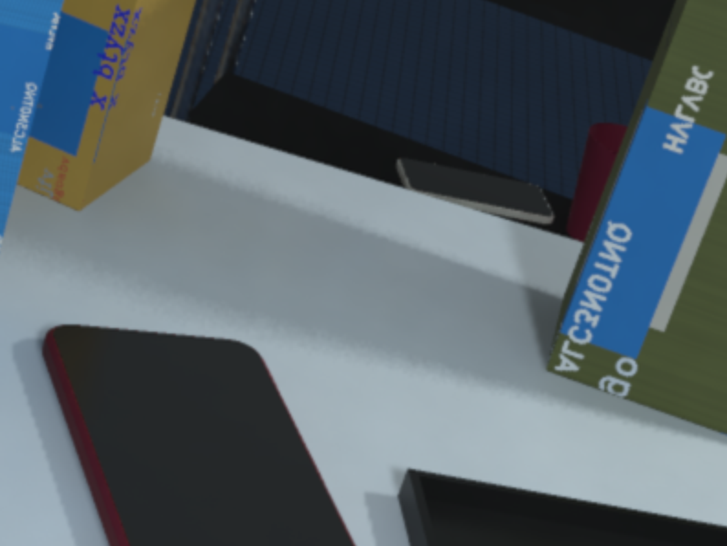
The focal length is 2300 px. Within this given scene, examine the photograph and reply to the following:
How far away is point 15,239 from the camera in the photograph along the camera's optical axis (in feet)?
2.457

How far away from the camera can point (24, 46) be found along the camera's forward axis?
1.984ft

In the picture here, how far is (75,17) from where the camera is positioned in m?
0.754

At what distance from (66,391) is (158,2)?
162mm

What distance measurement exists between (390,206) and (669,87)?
160mm

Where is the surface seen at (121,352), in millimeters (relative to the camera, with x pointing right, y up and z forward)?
(-72, -24, 688)

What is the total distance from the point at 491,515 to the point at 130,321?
0.434ft

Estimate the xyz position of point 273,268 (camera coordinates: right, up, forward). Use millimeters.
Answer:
(-31, 2, 785)

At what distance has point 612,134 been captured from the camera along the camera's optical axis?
210.4cm

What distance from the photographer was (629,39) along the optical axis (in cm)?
193.3

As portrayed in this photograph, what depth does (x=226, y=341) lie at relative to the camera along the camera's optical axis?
0.713m

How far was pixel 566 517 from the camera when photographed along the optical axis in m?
0.687

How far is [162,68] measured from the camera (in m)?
0.798

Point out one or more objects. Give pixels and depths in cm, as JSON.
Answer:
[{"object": "phone", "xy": [209, 491], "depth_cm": 63.5}]
